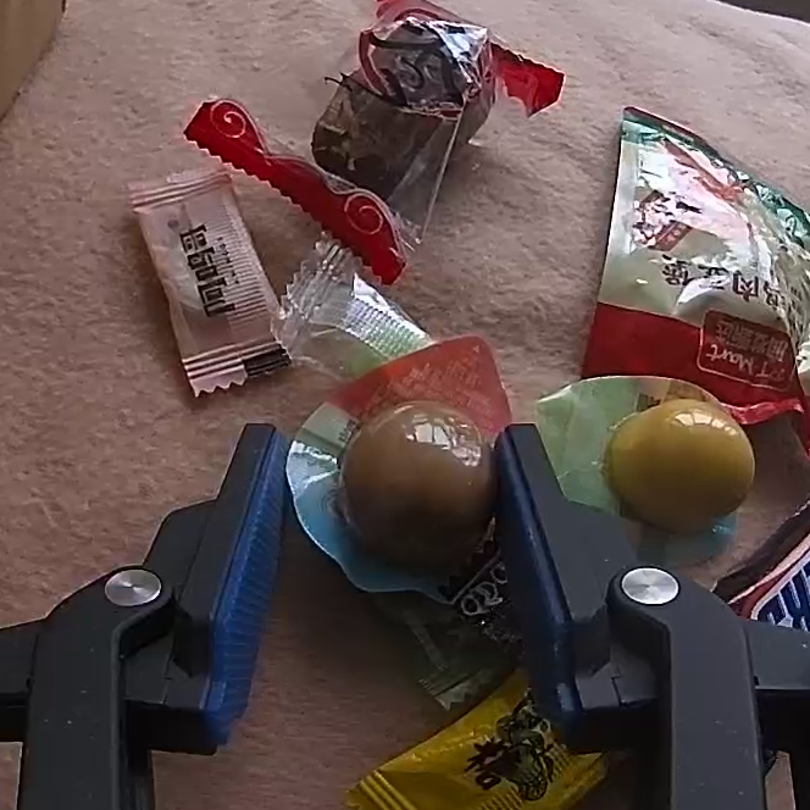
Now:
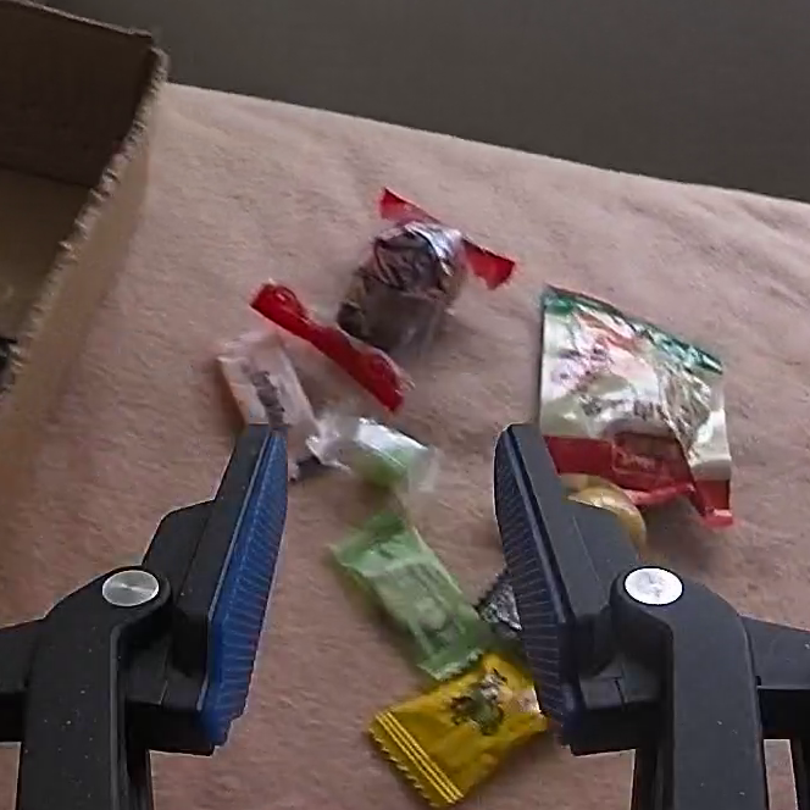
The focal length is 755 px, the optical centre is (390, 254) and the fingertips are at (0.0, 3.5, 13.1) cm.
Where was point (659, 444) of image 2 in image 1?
[761, 338]
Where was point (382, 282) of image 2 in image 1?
[374, 94]
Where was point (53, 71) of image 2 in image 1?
out of view
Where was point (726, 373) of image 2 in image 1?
out of view
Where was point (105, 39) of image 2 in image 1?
out of view
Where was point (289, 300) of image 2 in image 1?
[239, 124]
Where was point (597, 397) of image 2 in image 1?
[684, 259]
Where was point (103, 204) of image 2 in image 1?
out of view
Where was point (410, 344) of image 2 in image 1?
[416, 184]
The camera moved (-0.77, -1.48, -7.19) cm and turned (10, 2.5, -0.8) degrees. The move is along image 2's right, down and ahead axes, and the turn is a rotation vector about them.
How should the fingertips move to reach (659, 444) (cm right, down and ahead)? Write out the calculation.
In image 1: (761, 338)
Lens distortion: too large to triangulate
Estimated depth ≈ 22.7 cm
Right of the camera ≈ 8.7 cm
Down from the camera ≈ 6.1 cm
From the fingertips = (right, down, depth) − fingertips = (8.7, 6.1, 22.7) − (0.0, 3.5, 13.1) = (8.7, 2.6, 9.6) cm
If I closed now, would that point be between the fingertips? no
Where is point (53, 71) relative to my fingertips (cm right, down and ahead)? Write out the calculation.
In image 1: out of view, so can't triangulate
Estimated depth ≈ 23.5 cm
Right of the camera ≈ -11.6 cm
Down from the camera ≈ -6.3 cm
From the fingertips = (right, down, depth) − fingertips = (-11.6, -6.3, 23.5) − (0.0, 3.5, 13.1) = (-11.6, -9.8, 10.4) cm
If I closed now, would that point be between the fingertips? no
